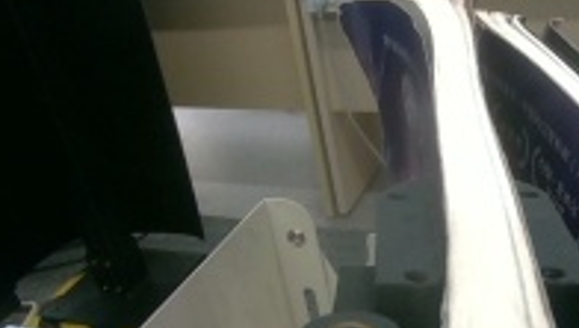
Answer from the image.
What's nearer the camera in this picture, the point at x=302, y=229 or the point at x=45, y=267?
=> point at x=302, y=229
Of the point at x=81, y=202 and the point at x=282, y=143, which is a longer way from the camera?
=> point at x=282, y=143
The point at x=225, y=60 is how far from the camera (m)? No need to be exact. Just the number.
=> 1.7
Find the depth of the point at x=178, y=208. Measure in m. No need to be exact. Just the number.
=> 1.6
